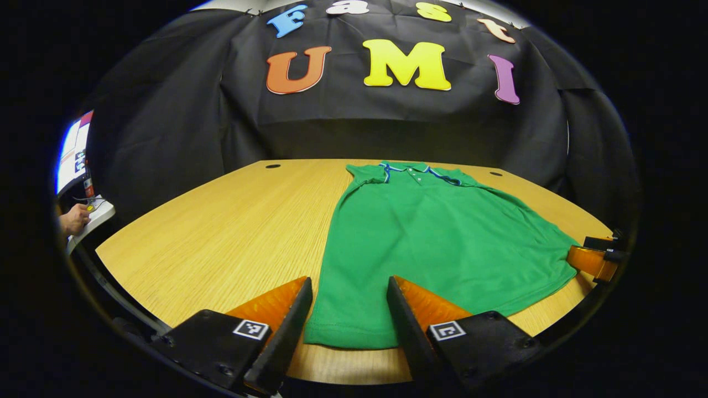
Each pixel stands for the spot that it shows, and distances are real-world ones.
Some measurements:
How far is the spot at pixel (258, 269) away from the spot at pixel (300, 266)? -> Approximately 4.3 cm.
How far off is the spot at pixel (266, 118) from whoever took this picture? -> Approximately 61.2 cm.
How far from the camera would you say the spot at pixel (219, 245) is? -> Approximately 16.6 cm.
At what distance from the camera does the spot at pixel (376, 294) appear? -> Approximately 12.1 cm.
